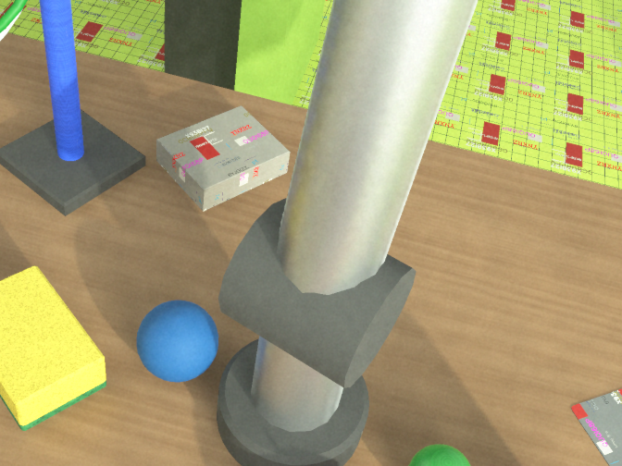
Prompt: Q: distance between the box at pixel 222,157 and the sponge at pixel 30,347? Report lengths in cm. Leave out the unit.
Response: 24.0

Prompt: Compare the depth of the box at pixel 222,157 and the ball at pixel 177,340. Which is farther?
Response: box

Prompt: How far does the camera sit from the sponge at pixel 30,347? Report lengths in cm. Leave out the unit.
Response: 56.0

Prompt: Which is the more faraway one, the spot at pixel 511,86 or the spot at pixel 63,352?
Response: spot at pixel 511,86

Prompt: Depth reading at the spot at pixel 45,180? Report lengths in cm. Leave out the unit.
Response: 69.0

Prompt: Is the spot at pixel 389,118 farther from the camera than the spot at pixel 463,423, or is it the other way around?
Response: spot at pixel 463,423

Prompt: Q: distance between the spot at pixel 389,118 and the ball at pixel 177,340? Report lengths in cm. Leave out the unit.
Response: 25.6

